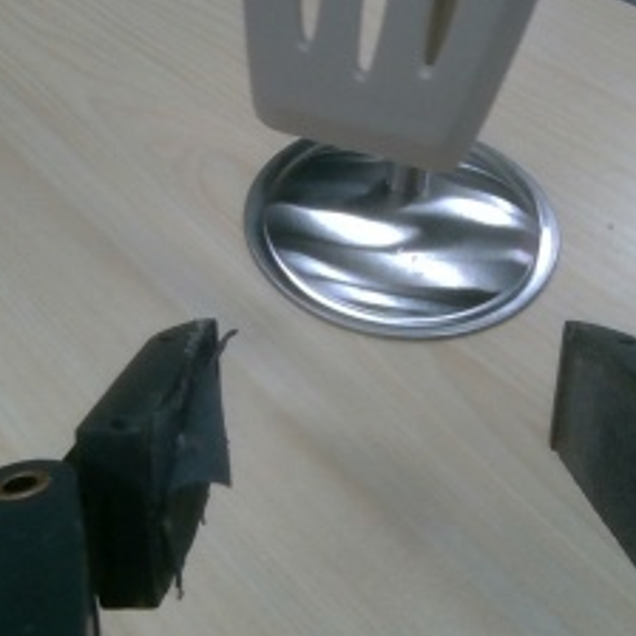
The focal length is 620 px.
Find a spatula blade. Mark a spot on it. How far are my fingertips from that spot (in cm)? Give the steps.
Where the fingertips would meet: pixel (380, 356), depth ~ 11.2 cm
Spatula blade: pixel (390, 58), depth ~ 16.3 cm
Forward = object depth - fingertip depth = 16.3 - 11.2 = 5.1 cm
Right of the fingertips ~ 0.7 cm
Down from the fingertips ~ -7.6 cm
Straight-line distance = sqrt(forward**2 + right**2 + down**2) = sqrt(5.1**2 + 0.7**2 + (-7.6)**2) = 9.2 cm
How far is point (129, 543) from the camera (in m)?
0.070
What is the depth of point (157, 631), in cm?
18.5
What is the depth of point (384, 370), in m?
0.245
